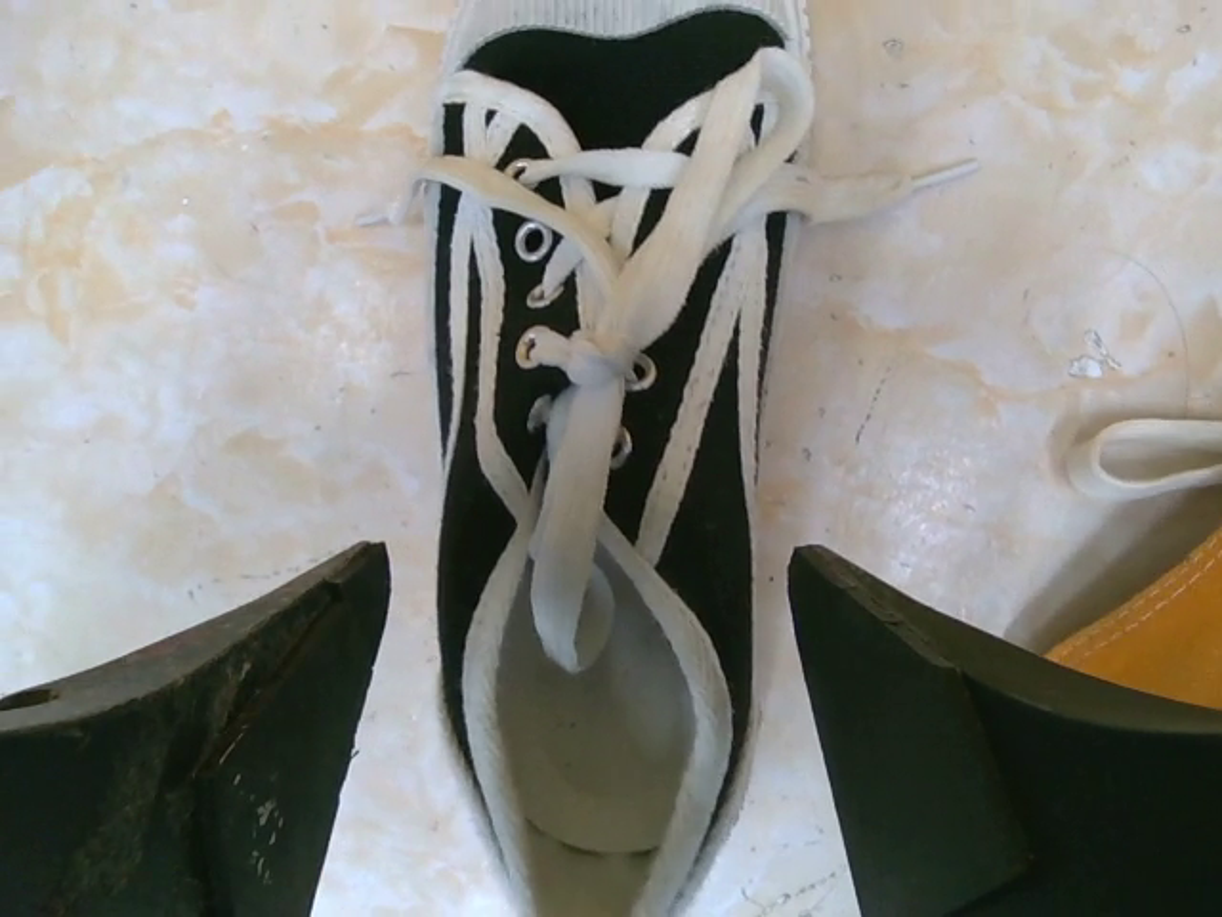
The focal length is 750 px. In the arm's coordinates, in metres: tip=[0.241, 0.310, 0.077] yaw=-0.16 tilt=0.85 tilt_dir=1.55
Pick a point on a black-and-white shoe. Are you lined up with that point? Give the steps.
Black-and-white shoe: at (613, 186)
Going straight down, the gripper lands at: (592, 566)
Error right in the picture ≈ 0.002 m
Error up in the picture ≈ 0.077 m
Picture right, in the arm's axes = (cos(yaw), sin(yaw)) = (cos(-0.16), sin(-0.16)) = (0.987, -0.159)
Picture up, in the arm's axes = (-sin(yaw), cos(yaw)) = (0.159, 0.987)
Move = error right × picture right + error up × picture up = 0.002 × (0.987, -0.159) + 0.077 × (0.159, 0.987) = (0.014, 0.076) m
Goal = tip + move = (0.241, 0.310) + (0.014, 0.076) = (0.255, 0.386) m
Distance to move = √(0.014² + 0.076²) = 0.077 m
Lined up (within 0.02 m)? 0.077 ≥ 0.02, so no
